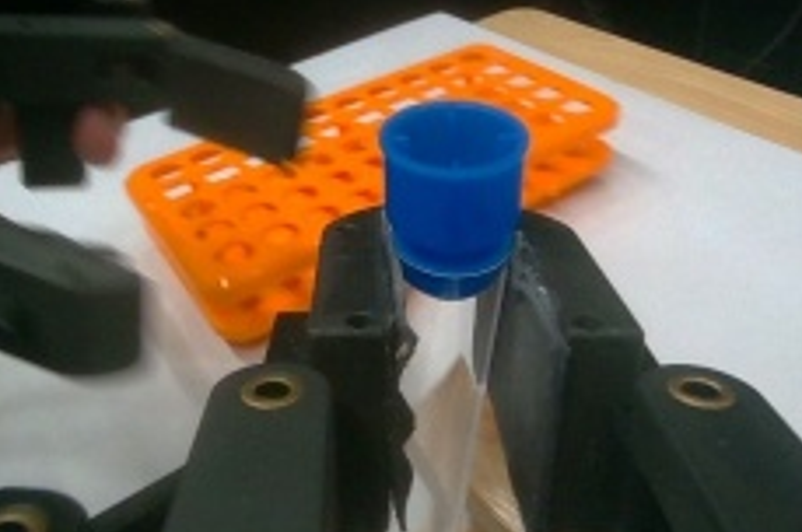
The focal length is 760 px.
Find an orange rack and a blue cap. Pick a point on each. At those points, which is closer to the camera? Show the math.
Orange rack: pixel (236, 208), depth ≈ 36.2 cm
Blue cap: pixel (453, 141), depth ≈ 7.2 cm
Comparison: 7.2 < 36.2
Answer: blue cap
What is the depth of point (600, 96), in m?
0.412
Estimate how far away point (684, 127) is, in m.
0.467
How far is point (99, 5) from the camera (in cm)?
20.2
